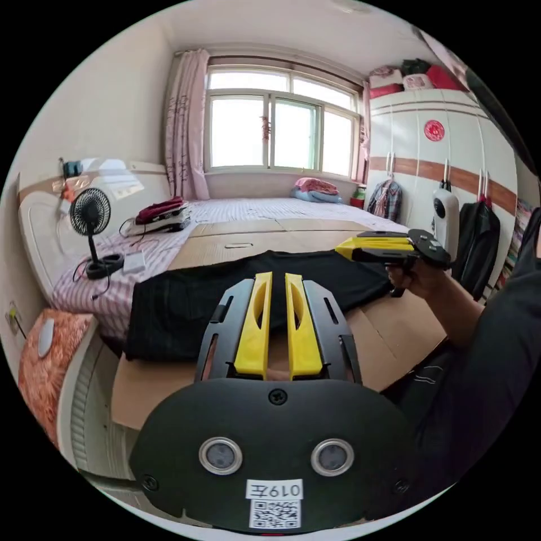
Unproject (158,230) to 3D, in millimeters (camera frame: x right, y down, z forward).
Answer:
(-1082, -435, 1246)

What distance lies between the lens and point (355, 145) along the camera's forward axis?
11.582 ft

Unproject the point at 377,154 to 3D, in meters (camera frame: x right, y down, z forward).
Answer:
(2.800, -3.209, 2.889)

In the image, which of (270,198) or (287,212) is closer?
(287,212)

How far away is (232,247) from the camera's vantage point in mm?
931

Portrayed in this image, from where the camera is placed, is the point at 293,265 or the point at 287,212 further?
the point at 287,212

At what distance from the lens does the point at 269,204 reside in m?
2.591

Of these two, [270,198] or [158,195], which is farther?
[270,198]

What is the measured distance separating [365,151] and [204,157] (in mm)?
4413

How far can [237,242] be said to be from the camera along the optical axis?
3.241 feet

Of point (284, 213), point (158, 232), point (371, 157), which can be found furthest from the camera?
point (371, 157)

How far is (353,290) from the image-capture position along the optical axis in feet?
1.875

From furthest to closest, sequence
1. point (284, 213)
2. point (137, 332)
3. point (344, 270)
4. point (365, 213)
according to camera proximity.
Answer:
point (365, 213), point (284, 213), point (344, 270), point (137, 332)

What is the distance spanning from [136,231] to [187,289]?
128.3cm

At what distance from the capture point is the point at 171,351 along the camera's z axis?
0.325 m

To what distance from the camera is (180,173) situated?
2.648m

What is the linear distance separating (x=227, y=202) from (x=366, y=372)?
3.146 m

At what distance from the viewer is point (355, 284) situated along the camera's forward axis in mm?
602

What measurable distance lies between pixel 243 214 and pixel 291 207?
35.68 inches

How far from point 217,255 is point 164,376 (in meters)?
0.654

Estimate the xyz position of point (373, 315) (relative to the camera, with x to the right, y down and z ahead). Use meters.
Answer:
(0.353, 0.137, 0.478)

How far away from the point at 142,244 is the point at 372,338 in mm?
1549

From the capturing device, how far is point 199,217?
1.767m
